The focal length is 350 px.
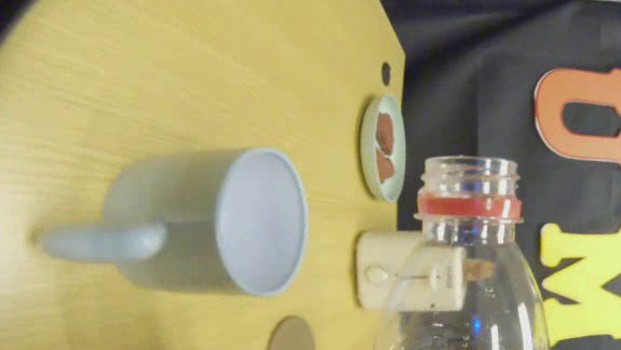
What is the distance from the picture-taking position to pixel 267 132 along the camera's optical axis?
34.0 centimetres

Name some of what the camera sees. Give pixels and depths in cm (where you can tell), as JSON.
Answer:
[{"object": "small dish", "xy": [382, 147]}, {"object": "small cream-coloured block", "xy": [412, 270], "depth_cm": 9.5}, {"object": "grey mug", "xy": [206, 220]}]

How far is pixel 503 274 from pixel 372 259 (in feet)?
1.351

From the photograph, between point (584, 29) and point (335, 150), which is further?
point (584, 29)

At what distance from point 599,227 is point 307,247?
2.425 ft

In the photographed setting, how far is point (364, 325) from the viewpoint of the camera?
0.506 metres

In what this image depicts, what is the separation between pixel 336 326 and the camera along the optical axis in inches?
16.70

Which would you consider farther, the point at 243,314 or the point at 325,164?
the point at 325,164

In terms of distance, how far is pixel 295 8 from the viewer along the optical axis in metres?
0.364

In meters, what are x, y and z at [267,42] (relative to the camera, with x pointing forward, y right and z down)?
(0.330, -0.055, -0.148)

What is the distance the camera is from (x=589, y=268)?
62.8 centimetres

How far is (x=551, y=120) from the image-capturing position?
73.0 cm

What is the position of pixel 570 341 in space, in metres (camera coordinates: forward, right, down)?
(0.604, 0.619, 0.471)

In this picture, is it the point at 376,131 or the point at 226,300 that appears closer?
the point at 226,300

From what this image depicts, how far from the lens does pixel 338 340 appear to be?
16.64 inches

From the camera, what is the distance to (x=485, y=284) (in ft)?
0.266

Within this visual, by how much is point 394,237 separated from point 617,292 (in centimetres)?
67.4

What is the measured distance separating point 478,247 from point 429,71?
2.882 feet
